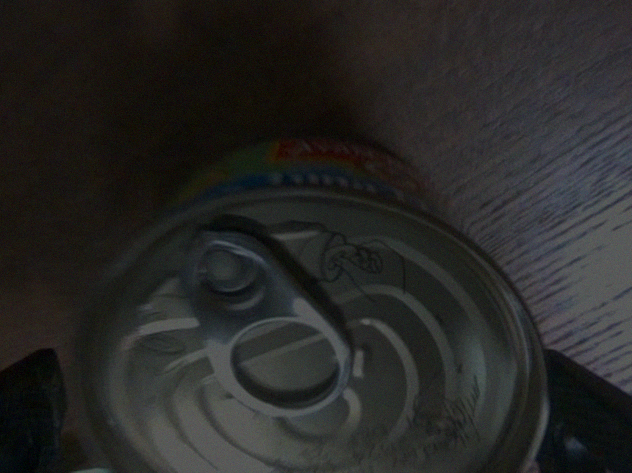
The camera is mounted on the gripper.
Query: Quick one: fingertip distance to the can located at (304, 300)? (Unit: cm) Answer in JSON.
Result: {"estimate_cm": 2.7}
